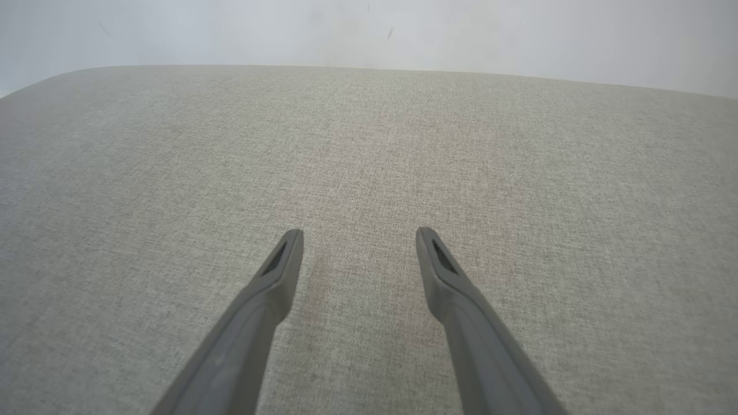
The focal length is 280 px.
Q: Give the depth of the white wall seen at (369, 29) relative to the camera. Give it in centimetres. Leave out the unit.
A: 44.4
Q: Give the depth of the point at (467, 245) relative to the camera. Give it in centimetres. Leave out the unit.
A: 13.8
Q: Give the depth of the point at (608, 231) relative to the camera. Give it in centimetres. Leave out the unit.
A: 14.2
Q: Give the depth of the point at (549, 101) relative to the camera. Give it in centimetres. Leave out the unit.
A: 23.9
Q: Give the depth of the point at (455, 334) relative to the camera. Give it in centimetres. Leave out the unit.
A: 7.5
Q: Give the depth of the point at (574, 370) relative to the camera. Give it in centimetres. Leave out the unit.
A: 10.4
